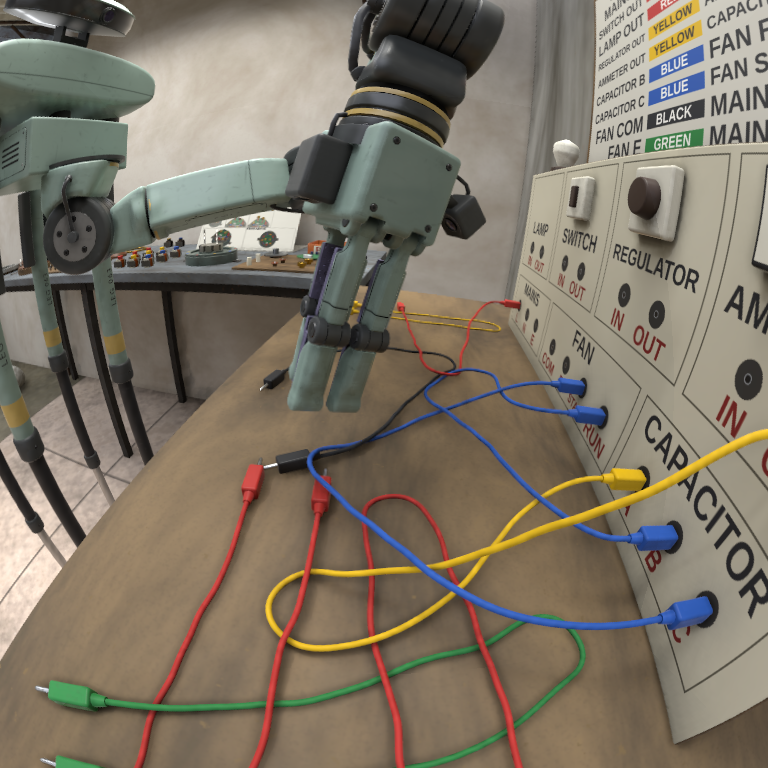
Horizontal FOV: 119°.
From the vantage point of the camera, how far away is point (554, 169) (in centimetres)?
47.3

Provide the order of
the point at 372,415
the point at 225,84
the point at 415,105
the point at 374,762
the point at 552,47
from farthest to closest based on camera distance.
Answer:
the point at 225,84, the point at 552,47, the point at 372,415, the point at 415,105, the point at 374,762

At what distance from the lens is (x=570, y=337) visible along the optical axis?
0.378m

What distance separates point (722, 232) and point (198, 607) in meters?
0.377

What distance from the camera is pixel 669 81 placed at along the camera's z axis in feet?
0.651

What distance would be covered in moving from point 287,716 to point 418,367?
40.4 cm

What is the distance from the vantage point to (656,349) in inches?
8.45

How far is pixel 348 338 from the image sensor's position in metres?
0.196

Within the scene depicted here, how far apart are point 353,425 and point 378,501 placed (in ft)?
0.328

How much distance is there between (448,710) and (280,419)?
0.920 feet

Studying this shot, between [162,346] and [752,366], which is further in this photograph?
[162,346]

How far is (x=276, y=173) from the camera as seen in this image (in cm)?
43.6

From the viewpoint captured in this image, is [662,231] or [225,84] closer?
[662,231]

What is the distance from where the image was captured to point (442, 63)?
0.150m

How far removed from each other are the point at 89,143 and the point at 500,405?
67.0cm

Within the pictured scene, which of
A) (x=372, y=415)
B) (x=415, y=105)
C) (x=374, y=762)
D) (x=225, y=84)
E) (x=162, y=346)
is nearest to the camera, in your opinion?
(x=374, y=762)

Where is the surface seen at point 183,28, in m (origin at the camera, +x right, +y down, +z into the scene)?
(-0.926, -1.641, 0.946)

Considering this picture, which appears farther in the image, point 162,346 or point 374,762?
point 162,346

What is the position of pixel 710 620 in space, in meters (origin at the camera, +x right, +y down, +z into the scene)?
(0.170, 0.123, 0.109)

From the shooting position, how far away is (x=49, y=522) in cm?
95.3

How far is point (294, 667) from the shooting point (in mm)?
146

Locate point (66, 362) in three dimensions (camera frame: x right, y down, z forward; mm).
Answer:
(-783, -53, 673)

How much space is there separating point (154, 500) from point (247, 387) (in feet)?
0.593
